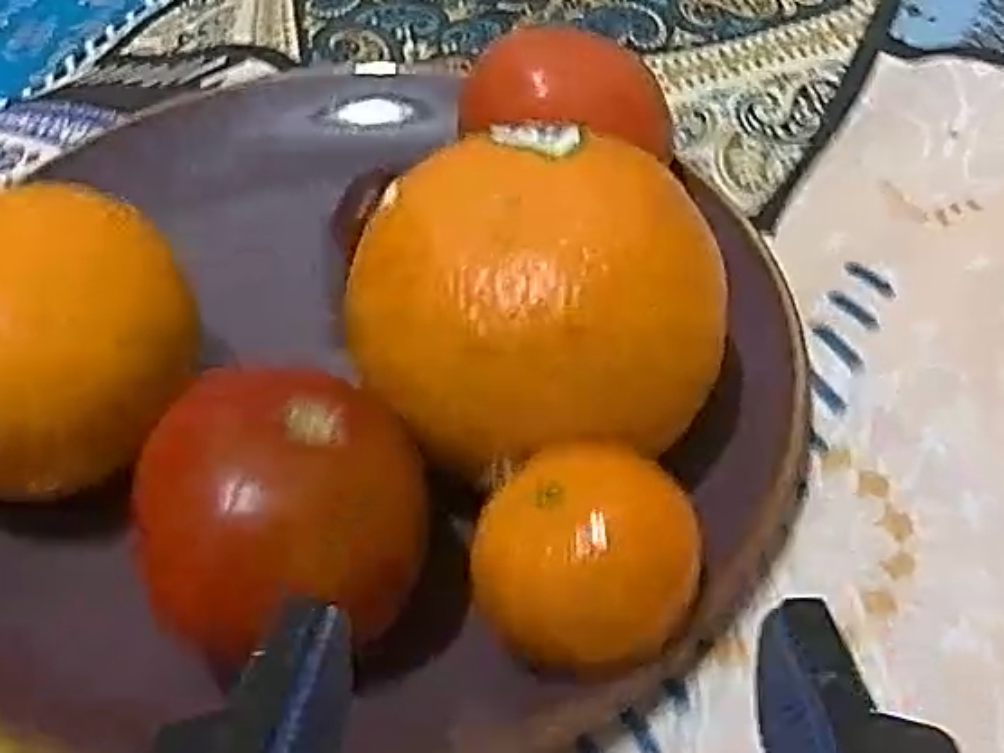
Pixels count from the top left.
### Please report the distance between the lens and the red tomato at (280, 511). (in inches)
It's 6.2 in away.

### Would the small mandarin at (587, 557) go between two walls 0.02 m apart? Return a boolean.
false

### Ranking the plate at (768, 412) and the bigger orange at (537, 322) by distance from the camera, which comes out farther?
The plate is farther.

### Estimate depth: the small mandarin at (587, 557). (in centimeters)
16.1 cm or so.

